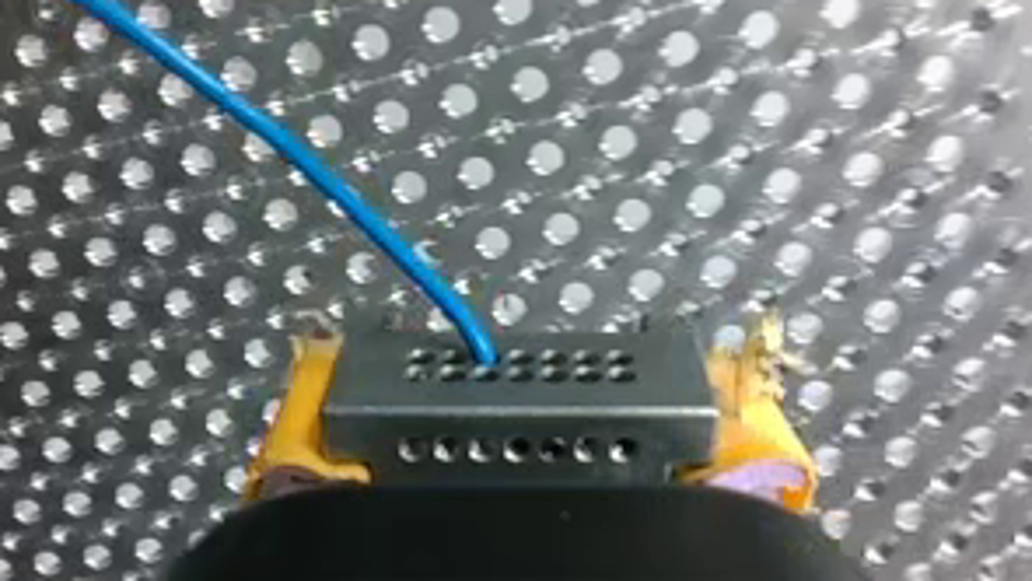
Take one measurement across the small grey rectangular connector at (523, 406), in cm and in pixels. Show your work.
True size ~ 4.3 cm
Endpoints: (327, 406), (711, 406)
Size in the image = 711 - 327 = 384 px
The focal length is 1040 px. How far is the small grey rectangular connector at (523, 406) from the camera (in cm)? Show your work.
Distance = focal length * true size / size in the image = 1040 * 4.3 / 384 = 11.6 cm
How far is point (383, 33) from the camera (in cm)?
28.4
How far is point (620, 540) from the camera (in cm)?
8.4
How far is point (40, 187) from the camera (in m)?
0.318
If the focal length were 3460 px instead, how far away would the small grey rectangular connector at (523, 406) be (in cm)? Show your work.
Distance = focal length * true size / size in the image = 3460 * 4.3 / 384 = 38.7 cm
